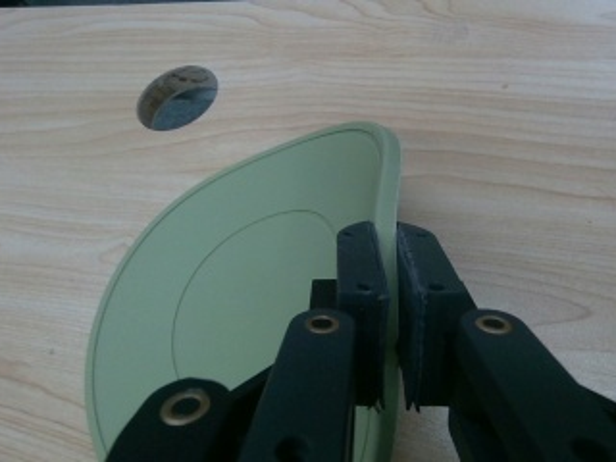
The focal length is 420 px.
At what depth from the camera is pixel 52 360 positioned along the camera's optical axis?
189 millimetres

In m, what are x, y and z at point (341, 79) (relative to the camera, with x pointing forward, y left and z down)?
(0.225, -0.019, -0.082)

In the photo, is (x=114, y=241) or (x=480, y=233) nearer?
(x=480, y=233)

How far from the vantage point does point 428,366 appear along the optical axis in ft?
0.257

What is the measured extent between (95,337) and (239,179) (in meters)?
0.093

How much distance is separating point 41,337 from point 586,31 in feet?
0.989

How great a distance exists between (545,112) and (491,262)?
82mm

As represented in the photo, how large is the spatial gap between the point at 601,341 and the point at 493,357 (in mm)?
109

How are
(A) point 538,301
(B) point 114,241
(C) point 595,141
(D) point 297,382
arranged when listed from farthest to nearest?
(B) point 114,241
(C) point 595,141
(A) point 538,301
(D) point 297,382

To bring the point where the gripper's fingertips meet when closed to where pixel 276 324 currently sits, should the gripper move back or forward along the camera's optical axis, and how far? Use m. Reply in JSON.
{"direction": "forward", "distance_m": 0.057}

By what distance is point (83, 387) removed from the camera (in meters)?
0.179

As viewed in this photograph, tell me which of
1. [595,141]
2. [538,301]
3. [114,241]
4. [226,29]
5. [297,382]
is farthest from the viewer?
[226,29]

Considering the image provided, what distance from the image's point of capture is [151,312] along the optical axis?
183 millimetres

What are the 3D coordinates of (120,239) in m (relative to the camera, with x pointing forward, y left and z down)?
(0.211, 0.090, 0.004)

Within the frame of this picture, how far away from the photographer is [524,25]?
21.3 centimetres

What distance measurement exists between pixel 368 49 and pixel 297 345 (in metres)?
0.206

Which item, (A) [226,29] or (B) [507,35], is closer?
(B) [507,35]

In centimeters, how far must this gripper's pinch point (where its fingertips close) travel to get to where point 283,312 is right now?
6.9

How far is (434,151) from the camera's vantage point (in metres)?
0.191

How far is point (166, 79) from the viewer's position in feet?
0.872

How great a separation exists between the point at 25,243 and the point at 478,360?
236mm

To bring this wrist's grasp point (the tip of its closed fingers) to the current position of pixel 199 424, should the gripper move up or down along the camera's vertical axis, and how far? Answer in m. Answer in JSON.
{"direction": "down", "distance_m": 0.017}

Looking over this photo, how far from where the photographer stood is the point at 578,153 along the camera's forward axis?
0.172 m

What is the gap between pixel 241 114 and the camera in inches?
9.11

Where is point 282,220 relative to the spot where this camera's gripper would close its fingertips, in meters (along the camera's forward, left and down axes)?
(0.078, 0.030, -0.013)

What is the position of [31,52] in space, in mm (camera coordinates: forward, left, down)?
(308, 191, -124)

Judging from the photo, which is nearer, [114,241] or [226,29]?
[114,241]
